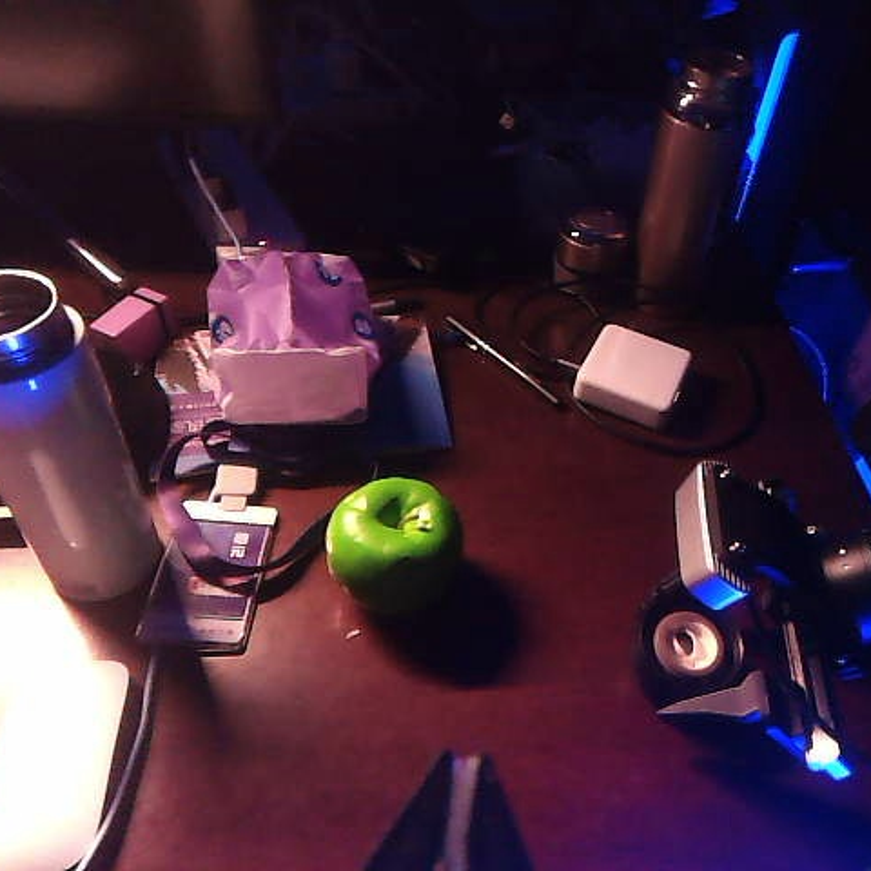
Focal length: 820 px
The lateral correction needed for the black thermos bottle cap @ (x=686, y=643) is to the right.
The black thermos bottle cap @ (x=686, y=643) lies ahead of the gripper tips, along the gripper axis, by 29 centimeters.
